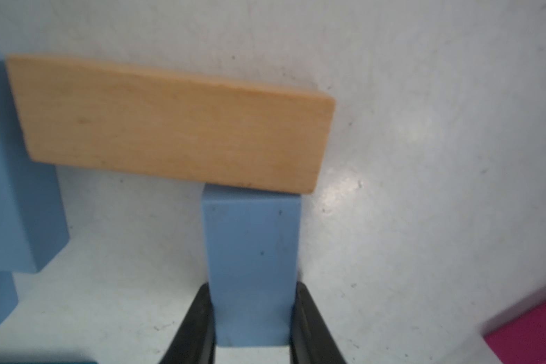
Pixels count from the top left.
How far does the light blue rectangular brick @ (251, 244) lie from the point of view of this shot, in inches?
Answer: 2.7 in
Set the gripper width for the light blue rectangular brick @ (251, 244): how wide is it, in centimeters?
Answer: 2.8 cm
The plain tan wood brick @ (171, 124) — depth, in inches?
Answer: 2.2 in
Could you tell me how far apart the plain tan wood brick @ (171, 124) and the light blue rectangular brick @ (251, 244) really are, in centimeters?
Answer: 3.8 cm
